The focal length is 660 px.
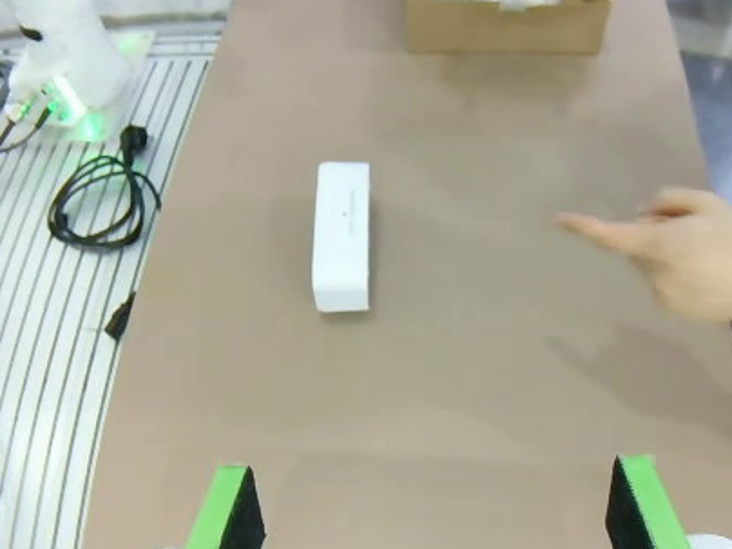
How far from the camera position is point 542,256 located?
633 mm

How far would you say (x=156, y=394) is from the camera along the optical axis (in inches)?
23.30

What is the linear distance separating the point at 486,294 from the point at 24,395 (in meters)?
0.57

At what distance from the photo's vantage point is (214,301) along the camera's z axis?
2.084 feet

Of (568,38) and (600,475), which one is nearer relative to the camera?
(600,475)

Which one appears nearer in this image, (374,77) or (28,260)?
(374,77)

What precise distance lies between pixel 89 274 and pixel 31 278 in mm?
94

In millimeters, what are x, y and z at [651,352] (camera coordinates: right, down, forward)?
(266, 72, 576)

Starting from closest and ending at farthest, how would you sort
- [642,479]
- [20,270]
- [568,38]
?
[642,479]
[568,38]
[20,270]

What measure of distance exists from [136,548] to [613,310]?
489 millimetres

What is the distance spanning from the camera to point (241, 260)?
0.66 meters

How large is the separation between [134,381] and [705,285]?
19.54 inches

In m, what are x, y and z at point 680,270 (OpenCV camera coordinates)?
(0.200, -0.003, 0.389)

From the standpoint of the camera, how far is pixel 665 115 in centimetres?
71.4

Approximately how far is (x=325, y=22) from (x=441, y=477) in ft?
1.91

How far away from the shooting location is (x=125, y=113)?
37.43 inches

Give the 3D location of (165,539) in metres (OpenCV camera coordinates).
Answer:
(-0.178, 0.227, 0.526)

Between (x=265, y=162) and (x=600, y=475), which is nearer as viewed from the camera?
(x=600, y=475)

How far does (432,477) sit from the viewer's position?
53.9cm

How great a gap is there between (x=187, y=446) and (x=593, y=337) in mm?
384

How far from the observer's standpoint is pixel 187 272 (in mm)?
652

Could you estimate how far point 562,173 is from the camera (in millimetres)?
679

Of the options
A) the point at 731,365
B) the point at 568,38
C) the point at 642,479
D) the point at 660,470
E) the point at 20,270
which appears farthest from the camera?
the point at 20,270
